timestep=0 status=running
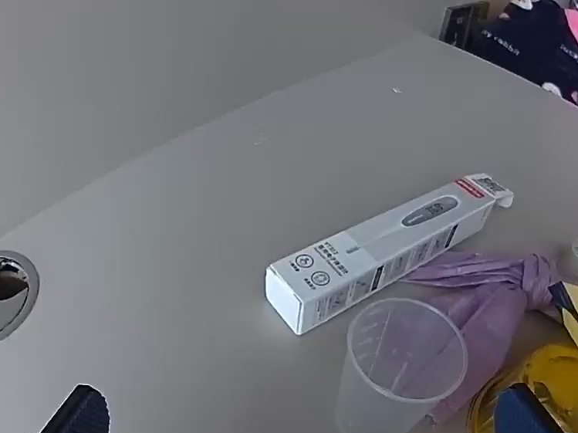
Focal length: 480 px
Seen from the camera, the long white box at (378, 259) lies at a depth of 0.224 meters.
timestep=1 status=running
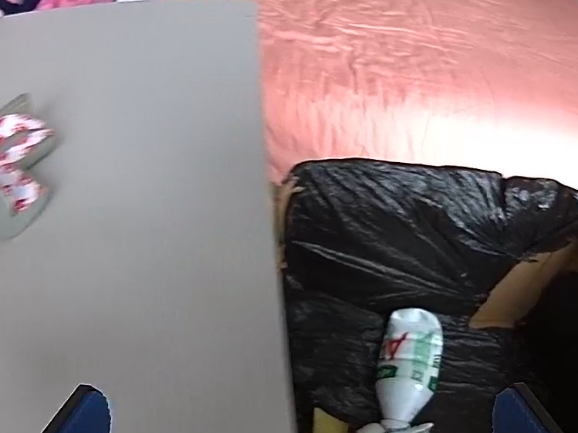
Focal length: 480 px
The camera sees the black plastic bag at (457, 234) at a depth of 0.421 meters.
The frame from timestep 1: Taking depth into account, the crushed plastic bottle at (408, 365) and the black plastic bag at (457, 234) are 0.141 meters apart.
